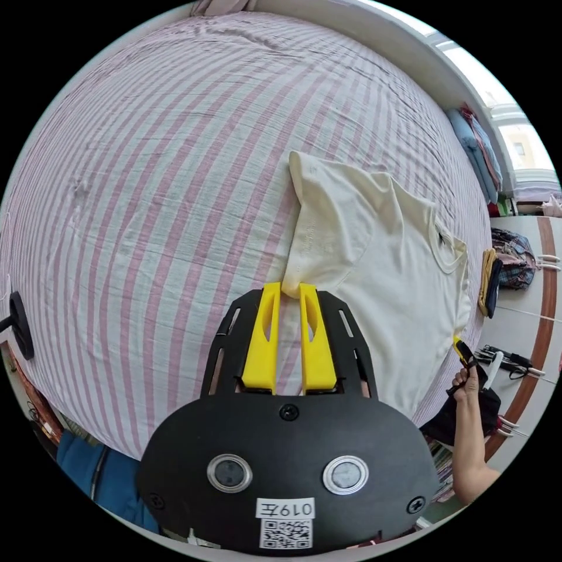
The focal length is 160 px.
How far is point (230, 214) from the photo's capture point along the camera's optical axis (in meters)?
0.183

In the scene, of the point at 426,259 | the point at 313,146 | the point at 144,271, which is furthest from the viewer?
the point at 426,259

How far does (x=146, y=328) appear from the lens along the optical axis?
16.1 cm

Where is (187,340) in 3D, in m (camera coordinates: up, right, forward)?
(-0.070, -0.119, 0.180)

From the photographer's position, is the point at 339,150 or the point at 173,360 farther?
the point at 339,150

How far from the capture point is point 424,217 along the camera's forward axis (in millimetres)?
268

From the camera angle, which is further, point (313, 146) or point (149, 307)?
point (313, 146)

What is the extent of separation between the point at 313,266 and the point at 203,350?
0.182 metres

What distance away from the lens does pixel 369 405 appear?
1.85 inches

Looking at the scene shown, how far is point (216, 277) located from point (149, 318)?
0.338ft

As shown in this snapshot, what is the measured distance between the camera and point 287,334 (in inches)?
8.64

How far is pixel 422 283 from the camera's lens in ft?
0.944

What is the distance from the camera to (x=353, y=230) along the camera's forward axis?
0.762 feet

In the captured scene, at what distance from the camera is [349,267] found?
0.236 m

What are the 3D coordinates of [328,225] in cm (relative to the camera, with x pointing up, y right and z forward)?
(8.2, 6.3, 21.4)

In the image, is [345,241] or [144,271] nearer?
[144,271]

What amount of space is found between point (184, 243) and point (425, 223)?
0.453 metres

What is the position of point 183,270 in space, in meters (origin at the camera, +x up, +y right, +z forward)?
(0.017, -0.117, 0.174)

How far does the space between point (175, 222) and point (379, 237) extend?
0.981 feet

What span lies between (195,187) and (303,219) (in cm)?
14.3

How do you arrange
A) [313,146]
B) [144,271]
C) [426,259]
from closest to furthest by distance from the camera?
1. [144,271]
2. [313,146]
3. [426,259]

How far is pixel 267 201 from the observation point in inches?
7.61

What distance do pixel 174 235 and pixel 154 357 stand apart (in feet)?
0.528
